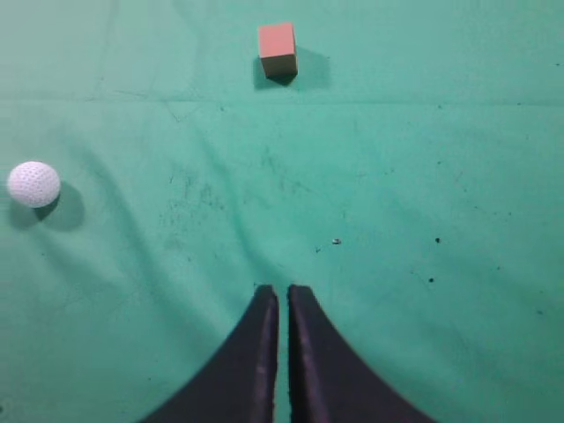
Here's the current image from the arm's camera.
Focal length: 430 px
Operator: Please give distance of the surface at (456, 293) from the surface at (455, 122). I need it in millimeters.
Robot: Approximately 144 millimeters.
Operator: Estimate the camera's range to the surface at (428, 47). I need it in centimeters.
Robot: It's roughly 39.5 centimeters from the lens.
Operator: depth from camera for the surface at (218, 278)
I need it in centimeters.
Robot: About 34.8 centimeters.
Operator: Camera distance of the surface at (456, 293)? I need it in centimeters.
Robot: I'd estimate 32.2 centimeters.
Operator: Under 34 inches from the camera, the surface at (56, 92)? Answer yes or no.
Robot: Yes.
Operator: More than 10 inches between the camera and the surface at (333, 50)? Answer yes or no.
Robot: Yes.
